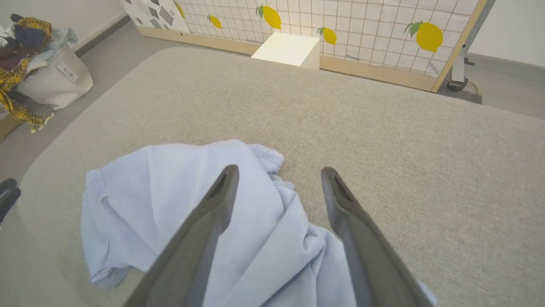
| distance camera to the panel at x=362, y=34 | 0.748 meters. |
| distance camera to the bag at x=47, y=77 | 1.045 meters. |
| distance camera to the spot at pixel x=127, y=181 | 0.256 meters. |
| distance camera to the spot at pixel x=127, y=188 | 0.252 meters. |
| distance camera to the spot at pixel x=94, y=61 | 1.423 meters. |
